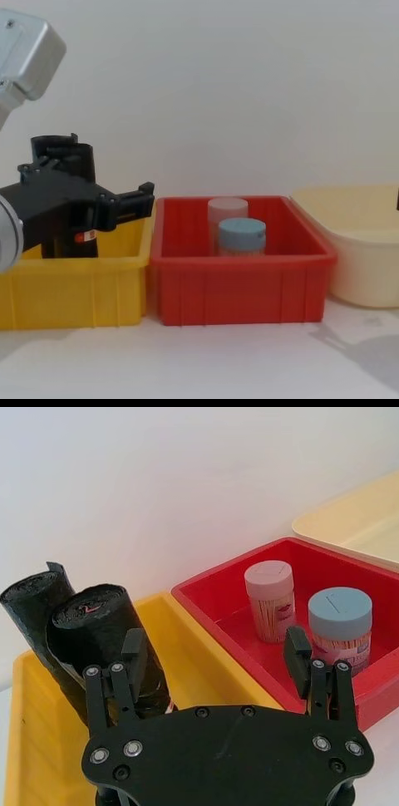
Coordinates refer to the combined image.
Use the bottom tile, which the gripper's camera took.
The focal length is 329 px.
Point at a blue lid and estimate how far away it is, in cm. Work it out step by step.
Location: (339, 625)
Opposite edges: (309, 614), (371, 614)
Size in the image = 371 - 309 = 62 px
Actual size ≈ 5.0 cm
Depth = focal length · actual size / size in the image = 329 · 5.0 / 62 = 26.5 cm
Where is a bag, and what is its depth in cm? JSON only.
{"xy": [100, 628], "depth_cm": 18.6}
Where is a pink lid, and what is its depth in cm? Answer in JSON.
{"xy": [268, 577], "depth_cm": 36.1}
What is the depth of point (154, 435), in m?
0.381
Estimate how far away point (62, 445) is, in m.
0.336
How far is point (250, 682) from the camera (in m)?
0.253
